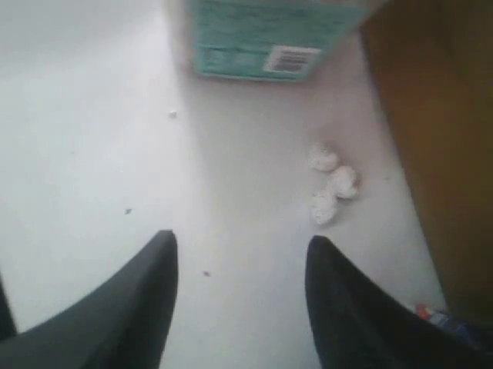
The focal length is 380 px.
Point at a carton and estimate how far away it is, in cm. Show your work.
Position in the image: (262, 39)
Endpoints: (189, 40), (338, 40)
Size in pixels = 338 - 189 = 149 px
Physical size ≈ 6.7 cm
Distance = focal length · physical size / size in pixels = 380 · 6.7 / 149 = 17.1 cm
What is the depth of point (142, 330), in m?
0.083
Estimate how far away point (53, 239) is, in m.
0.224
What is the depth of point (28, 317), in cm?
22.0
